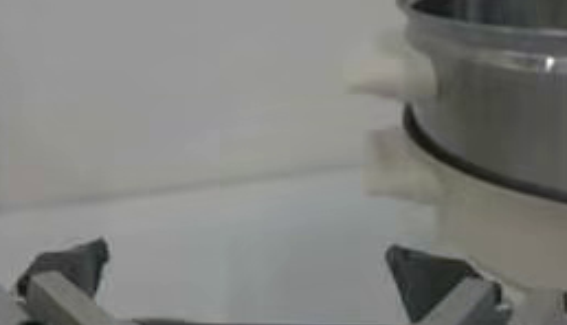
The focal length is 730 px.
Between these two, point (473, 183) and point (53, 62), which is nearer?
point (473, 183)

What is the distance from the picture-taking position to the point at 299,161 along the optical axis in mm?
728

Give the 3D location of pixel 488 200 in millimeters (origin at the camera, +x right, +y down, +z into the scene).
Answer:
(94, 17, 348)

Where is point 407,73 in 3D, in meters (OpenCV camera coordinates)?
(0.061, -0.045, 0.363)

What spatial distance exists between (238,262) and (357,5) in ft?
0.866

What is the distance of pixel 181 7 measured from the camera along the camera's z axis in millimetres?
667

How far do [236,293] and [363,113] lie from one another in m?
0.245

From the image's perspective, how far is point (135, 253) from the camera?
2.030 feet

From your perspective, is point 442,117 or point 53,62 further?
point 53,62

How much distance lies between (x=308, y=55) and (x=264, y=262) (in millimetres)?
213

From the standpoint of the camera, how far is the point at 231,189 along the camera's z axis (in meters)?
0.704

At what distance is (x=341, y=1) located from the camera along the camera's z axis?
0.673 m

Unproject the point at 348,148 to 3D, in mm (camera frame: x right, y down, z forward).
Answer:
(62, -15, 726)

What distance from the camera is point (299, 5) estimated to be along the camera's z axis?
0.672m

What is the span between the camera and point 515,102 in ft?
1.044

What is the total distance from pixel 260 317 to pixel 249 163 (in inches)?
9.16

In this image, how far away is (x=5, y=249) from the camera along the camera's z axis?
655 mm

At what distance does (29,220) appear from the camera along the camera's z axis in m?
0.700

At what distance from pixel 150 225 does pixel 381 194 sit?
31.4 centimetres

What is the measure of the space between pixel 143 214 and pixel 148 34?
171 mm
